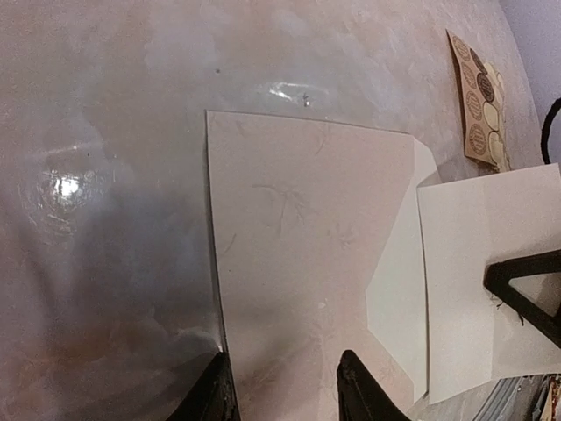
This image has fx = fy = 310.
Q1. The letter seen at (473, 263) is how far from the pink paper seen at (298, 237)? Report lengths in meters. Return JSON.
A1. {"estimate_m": 0.115}

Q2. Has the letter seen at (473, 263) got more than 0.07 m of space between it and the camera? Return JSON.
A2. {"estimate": true}

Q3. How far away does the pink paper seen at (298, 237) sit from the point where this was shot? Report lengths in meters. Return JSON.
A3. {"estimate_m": 0.114}

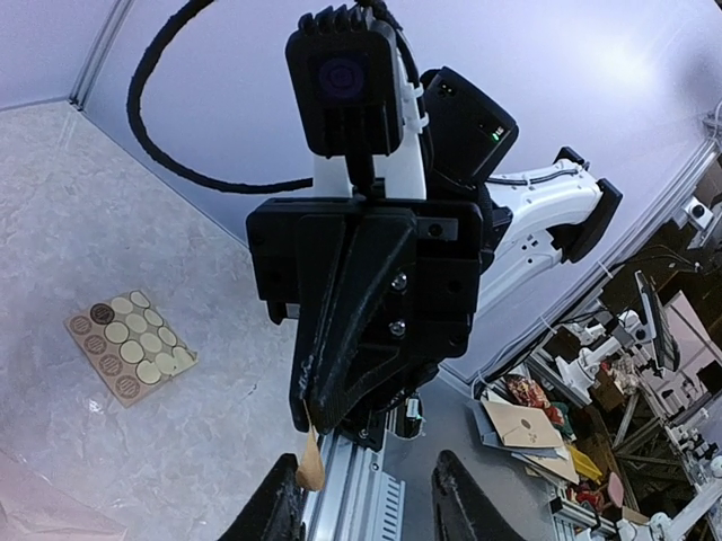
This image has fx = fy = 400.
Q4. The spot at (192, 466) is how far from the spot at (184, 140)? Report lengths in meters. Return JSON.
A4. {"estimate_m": 0.567}

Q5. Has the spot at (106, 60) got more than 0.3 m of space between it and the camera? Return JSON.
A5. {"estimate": true}

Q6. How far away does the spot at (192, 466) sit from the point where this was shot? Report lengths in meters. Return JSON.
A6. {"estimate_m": 0.319}

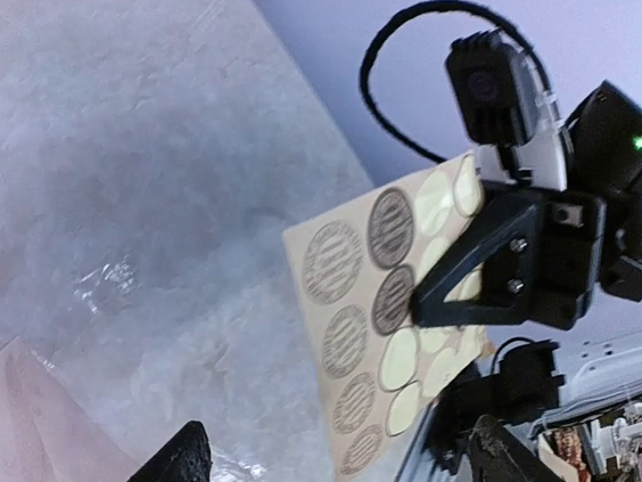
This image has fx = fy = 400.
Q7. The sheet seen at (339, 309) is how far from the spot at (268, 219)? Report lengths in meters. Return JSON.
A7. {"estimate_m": 0.271}

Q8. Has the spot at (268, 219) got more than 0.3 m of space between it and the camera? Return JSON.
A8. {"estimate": true}

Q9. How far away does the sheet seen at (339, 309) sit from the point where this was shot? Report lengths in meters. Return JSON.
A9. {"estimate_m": 0.125}

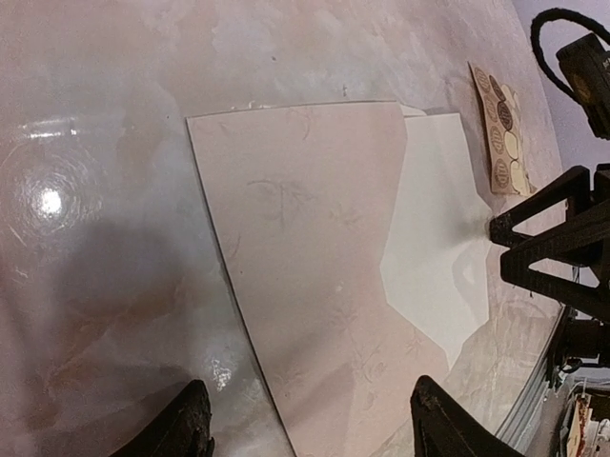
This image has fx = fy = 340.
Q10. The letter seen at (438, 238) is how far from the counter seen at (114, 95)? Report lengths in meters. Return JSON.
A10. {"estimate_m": 0.169}

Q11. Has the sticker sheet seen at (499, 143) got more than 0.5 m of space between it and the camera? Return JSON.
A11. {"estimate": false}

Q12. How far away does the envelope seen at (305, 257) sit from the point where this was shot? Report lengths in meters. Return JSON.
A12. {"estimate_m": 0.124}

